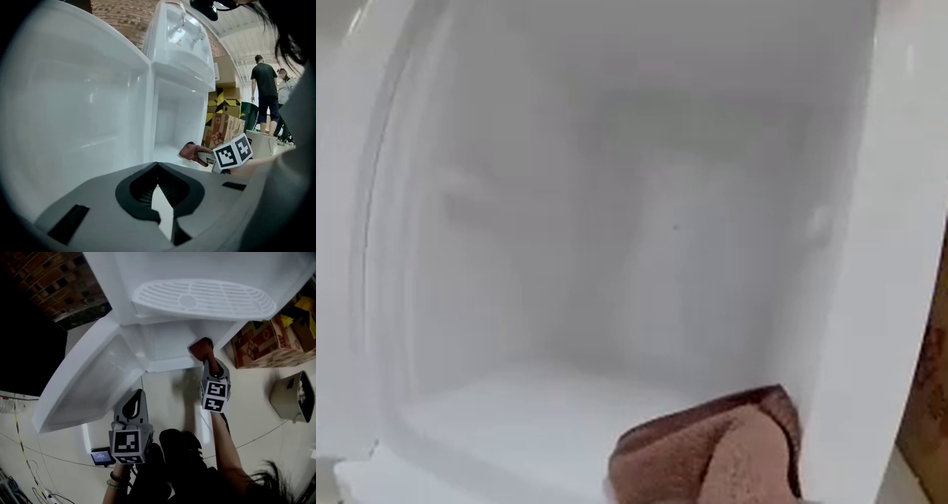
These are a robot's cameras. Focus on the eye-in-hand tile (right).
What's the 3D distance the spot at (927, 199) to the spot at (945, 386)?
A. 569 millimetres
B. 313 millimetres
B.
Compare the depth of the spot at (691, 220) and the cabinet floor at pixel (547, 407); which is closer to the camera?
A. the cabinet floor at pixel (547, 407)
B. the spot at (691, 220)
A.
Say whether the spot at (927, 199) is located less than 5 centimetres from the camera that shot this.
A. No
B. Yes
A.
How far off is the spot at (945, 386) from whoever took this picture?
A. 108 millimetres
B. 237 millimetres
B.
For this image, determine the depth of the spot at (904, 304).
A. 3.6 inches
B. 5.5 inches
A.
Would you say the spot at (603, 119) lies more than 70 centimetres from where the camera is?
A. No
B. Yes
A.
